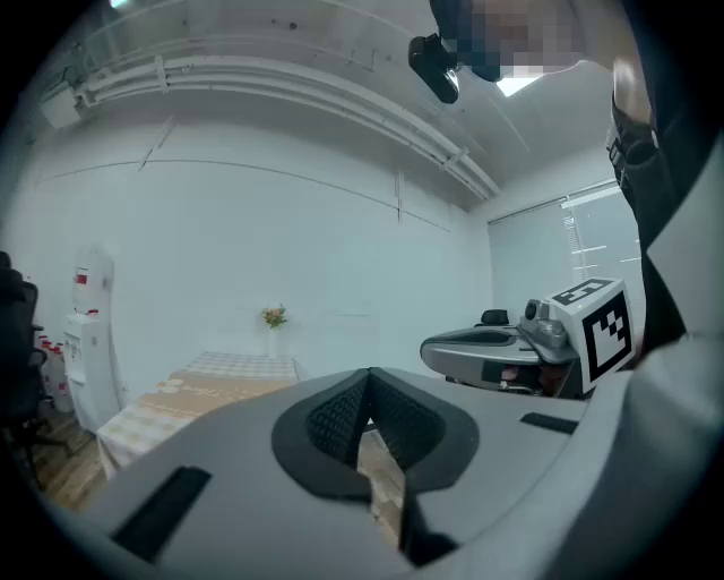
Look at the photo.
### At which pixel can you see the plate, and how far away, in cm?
Not in frame

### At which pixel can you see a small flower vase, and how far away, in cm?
(x=273, y=321), 98.6 cm

